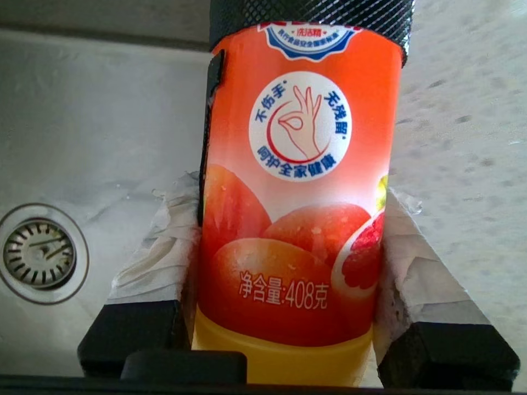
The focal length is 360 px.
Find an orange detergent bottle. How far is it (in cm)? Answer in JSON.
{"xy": [296, 148], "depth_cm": 9.2}
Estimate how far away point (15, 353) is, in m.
0.412
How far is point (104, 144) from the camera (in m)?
0.377
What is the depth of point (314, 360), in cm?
9.5
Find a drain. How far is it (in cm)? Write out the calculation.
Pixel: (40, 250)
Endpoints: (41, 204), (41, 303)
Size in pixels = 303 − 204 = 99 px
Physical size ≈ 11.3 cm
Distance from the camera = focal length × physical size ÷ size in pixels = 360 × 11.3 ÷ 99 = 41.1 cm
